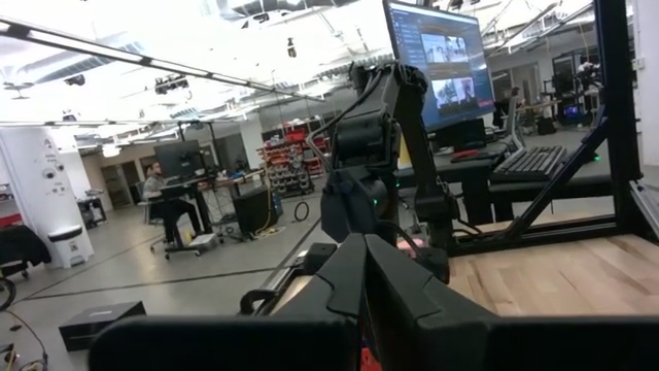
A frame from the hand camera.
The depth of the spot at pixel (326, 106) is 4.995 m.
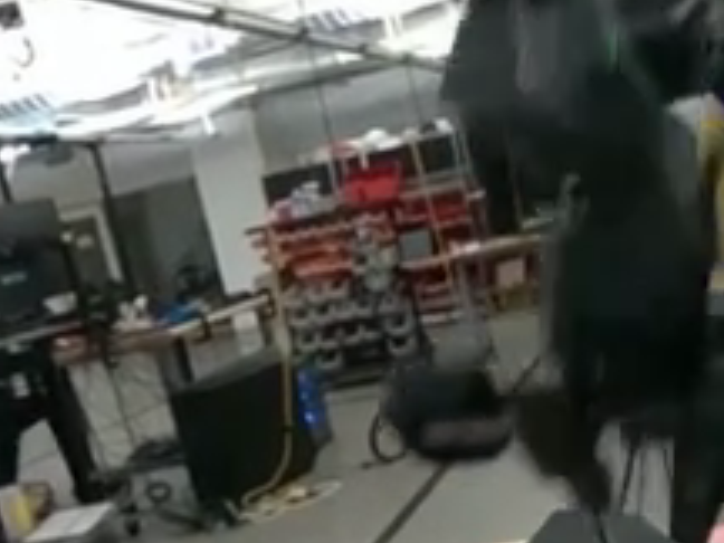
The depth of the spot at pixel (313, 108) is 4.871 m.
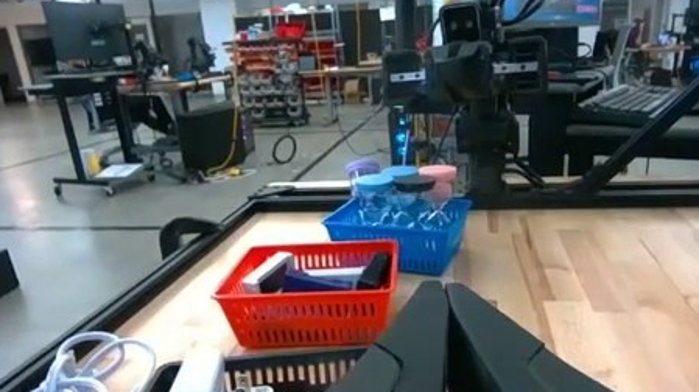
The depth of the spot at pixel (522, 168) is 0.715 m.
